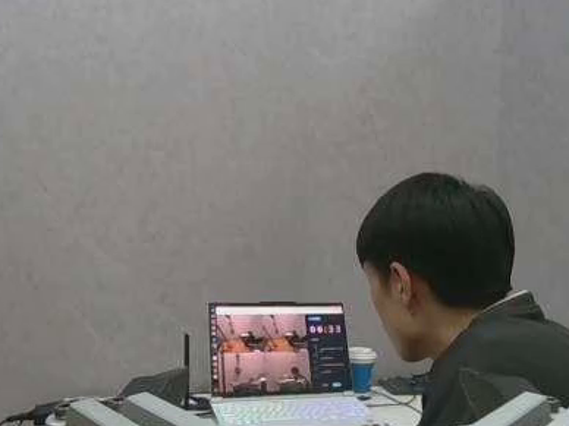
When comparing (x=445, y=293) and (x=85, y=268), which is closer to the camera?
(x=445, y=293)

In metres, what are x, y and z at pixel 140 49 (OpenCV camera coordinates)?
(-0.373, -0.425, 1.519)

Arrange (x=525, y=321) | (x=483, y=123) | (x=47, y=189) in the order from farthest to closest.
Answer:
(x=483, y=123) > (x=47, y=189) > (x=525, y=321)

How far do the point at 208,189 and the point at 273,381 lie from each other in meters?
0.535

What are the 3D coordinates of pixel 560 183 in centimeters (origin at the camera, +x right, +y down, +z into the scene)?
(73.1, -7.8, 150.2)

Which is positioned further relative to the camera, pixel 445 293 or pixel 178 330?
pixel 178 330

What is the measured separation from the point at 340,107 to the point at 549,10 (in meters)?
0.629

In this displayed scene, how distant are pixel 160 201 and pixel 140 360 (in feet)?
1.368

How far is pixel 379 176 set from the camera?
5.457 feet

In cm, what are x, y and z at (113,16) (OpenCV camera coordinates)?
(-43.7, -50.3, 150.7)

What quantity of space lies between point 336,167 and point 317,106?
0.180 meters

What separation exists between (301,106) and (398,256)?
0.953 metres

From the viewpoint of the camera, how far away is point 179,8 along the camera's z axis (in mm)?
1551

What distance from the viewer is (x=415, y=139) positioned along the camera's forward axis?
1702 millimetres

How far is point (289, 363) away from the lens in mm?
1345

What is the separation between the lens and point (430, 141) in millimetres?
1713

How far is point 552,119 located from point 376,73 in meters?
0.501

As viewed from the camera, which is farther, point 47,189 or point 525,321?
point 47,189

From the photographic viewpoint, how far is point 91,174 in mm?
1469

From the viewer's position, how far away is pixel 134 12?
4.989 feet

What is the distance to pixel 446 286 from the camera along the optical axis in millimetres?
717

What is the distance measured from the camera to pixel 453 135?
5.691 ft

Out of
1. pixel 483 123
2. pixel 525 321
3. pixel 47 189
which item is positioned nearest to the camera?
pixel 525 321
